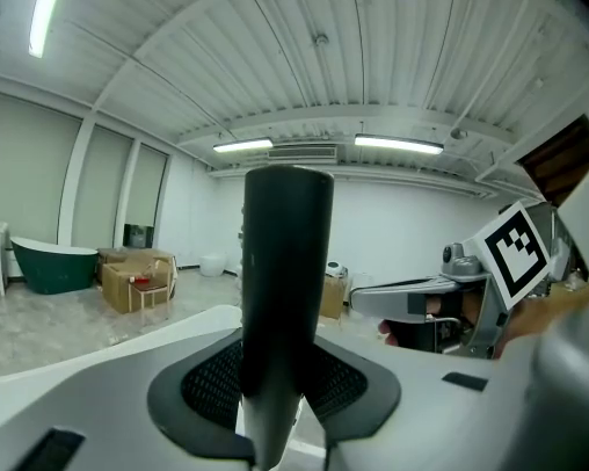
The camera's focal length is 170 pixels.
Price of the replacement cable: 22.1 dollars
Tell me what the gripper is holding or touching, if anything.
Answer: It appears to be holding a dark, upright, rounded object that narrows toward the bottom.
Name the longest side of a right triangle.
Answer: The hypotenuse
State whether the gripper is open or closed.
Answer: Partly closed, around an object
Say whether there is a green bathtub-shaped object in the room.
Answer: Yes, there is a dark green tub-shaped object on the left.
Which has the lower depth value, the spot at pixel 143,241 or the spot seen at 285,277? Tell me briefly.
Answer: the spot seen at 285,277
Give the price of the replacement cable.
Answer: The replacement cable costs 22.1 dollars.
